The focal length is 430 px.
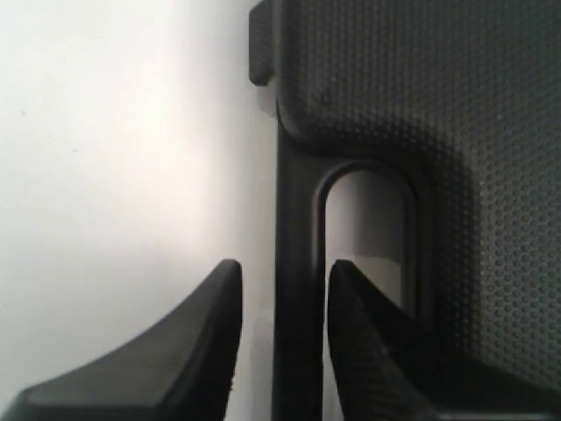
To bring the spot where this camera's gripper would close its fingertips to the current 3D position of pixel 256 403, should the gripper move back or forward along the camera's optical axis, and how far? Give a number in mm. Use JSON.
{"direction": "forward", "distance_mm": 32}

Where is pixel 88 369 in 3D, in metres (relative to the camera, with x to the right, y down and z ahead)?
(-0.028, 0.026, 0.064)

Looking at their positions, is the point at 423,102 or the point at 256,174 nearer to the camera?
the point at 423,102

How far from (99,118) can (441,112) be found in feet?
0.411

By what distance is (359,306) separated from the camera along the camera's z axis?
9.0 centimetres

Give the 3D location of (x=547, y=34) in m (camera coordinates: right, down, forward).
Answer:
(0.059, -0.035, 0.095)

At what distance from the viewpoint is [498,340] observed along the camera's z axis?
0.093 m

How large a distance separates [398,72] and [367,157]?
2.1 centimetres

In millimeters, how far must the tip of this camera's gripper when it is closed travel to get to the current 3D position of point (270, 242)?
39

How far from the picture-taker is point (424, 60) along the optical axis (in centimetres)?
9.8

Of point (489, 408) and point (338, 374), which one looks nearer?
point (489, 408)

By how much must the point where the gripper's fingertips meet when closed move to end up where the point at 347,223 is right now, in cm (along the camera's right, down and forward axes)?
(2.2, -2.3, 3.2)

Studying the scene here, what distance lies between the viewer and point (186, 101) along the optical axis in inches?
6.40

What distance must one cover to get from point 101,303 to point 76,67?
0.296 ft

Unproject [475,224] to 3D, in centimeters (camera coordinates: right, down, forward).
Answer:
(4.3, 0.7, 9.5)

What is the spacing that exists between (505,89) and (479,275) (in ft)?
0.135

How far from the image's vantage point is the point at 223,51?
0.532ft

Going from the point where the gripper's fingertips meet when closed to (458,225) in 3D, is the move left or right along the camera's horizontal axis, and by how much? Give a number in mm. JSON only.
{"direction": "right", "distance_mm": 38}

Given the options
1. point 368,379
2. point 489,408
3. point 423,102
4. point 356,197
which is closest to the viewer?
point 489,408

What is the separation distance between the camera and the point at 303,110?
0.100 meters

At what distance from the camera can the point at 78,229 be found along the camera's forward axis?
16.4 cm

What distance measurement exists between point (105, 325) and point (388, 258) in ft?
0.347

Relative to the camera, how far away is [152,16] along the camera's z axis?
0.543 feet

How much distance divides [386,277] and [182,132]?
0.091m

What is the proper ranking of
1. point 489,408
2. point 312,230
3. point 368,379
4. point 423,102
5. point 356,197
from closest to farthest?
point 489,408 < point 368,379 < point 423,102 < point 312,230 < point 356,197

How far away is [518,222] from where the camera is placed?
0.309 ft

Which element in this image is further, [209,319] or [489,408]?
[209,319]
